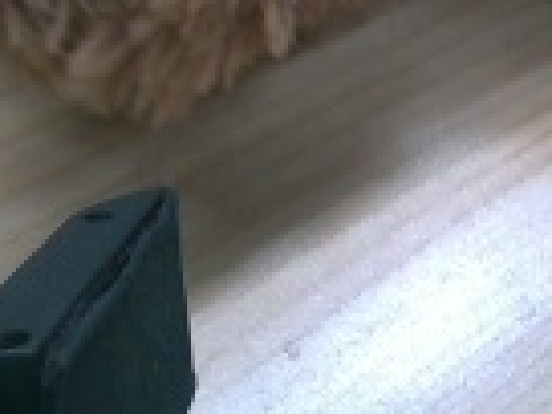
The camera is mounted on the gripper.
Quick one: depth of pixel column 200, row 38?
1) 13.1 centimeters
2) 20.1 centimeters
1
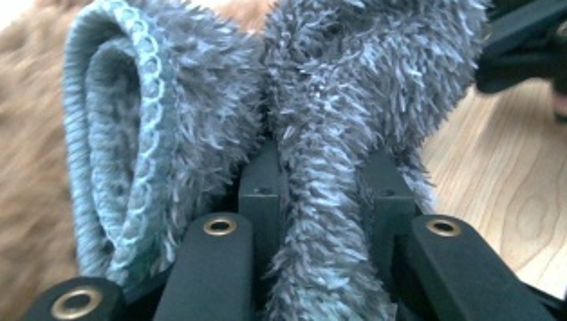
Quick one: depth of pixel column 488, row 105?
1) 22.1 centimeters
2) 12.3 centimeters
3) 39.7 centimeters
1
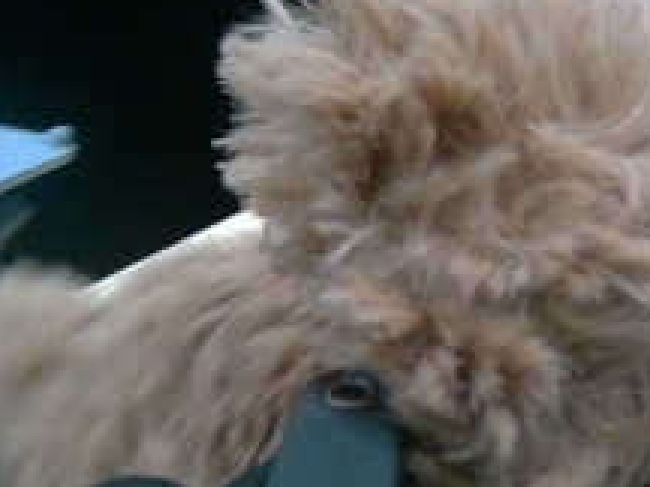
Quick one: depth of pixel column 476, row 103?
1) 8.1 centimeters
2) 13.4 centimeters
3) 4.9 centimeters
1
